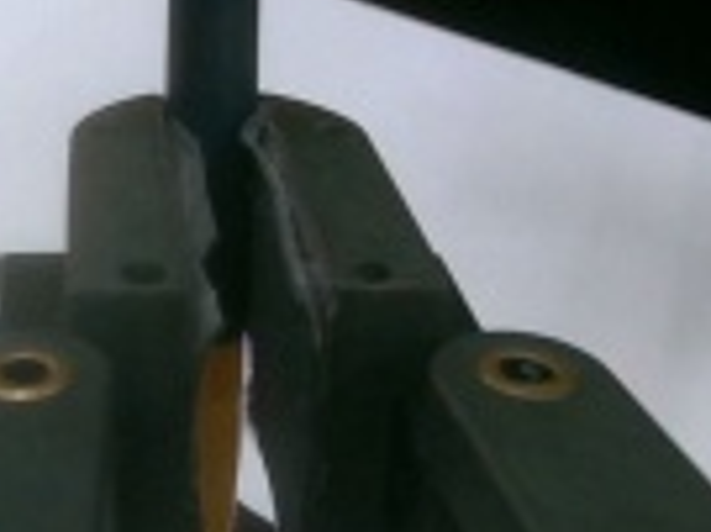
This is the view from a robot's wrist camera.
sensor-to-pixel (18, 13) distance: 49.4 centimetres.
pixel (660, 2) distance from viewpoint: 108.6 centimetres.
pixel (655, 113) vs pixel (576, 202) nearer: Pixel (576, 202).
depth reading for pixel (703, 155): 53.4 centimetres.
